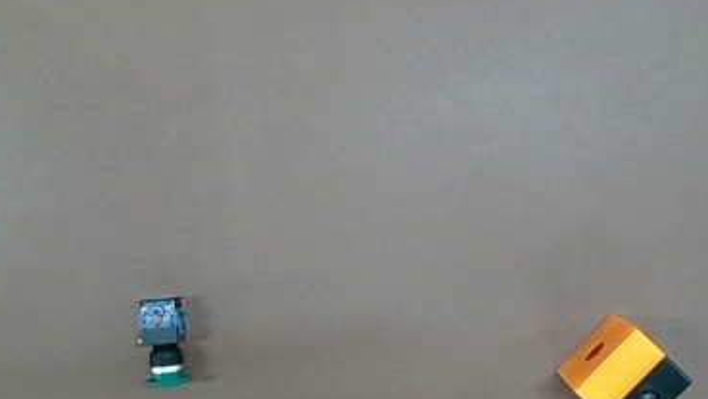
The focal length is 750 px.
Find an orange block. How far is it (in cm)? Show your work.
Location: (616, 355)
Edge pixels: (578, 396), (642, 332)
Size in the image = sqrt((642 - 578)^2 + (396 - 332)^2) = 91 px
True size: about 7.1 cm
Depth = focal length * true size / size in the image = 750 * 7.1 / 91 = 58.5 cm
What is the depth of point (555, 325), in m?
0.664
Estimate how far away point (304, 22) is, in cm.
63.8
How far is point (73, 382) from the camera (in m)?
0.685
